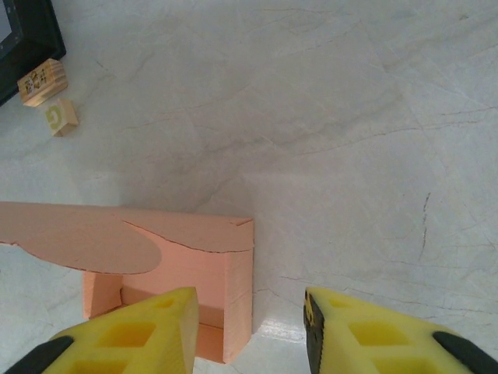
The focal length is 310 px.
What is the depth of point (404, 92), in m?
0.201
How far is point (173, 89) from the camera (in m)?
0.276
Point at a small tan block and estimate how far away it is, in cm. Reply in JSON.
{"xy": [59, 114], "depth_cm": 31.9}
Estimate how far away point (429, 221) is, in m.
0.199
